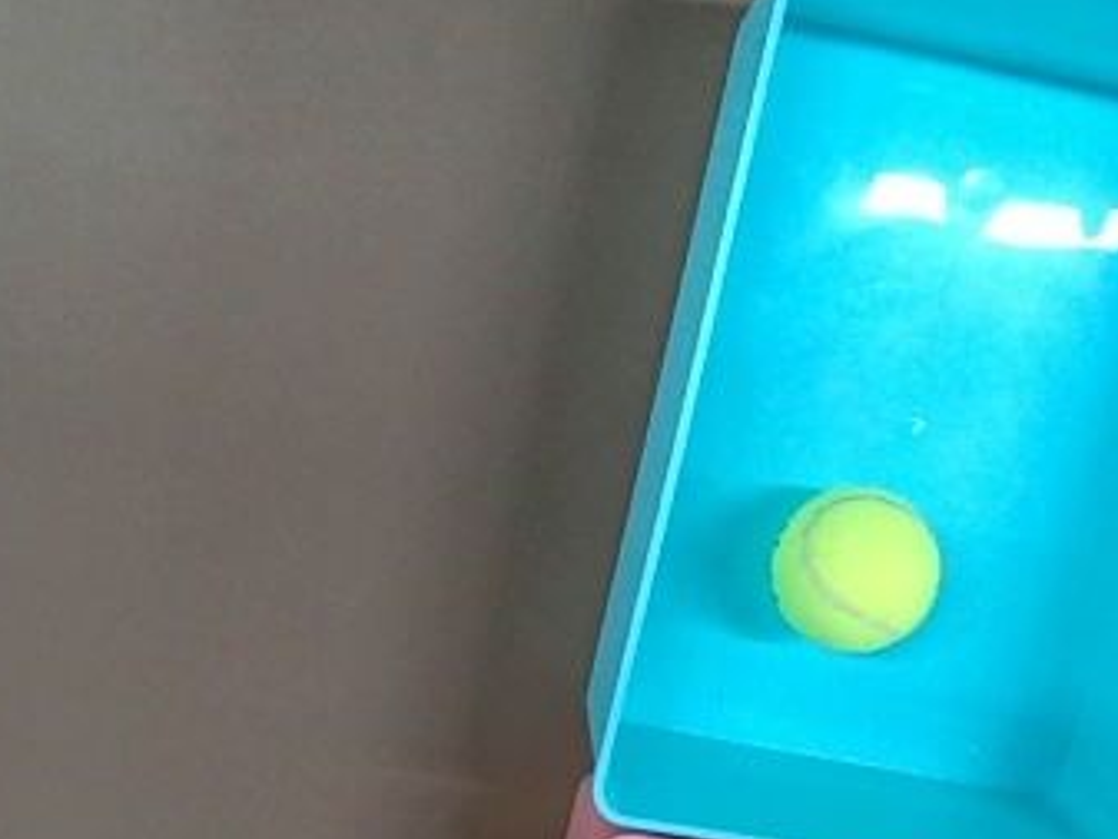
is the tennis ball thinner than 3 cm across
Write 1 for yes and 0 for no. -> 0
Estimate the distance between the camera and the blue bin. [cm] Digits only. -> 52.8
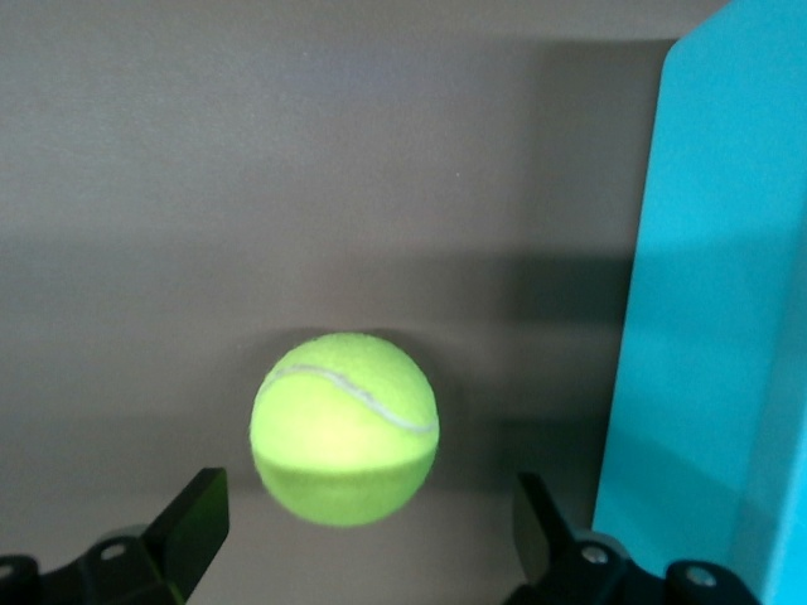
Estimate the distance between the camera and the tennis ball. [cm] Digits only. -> 14.6
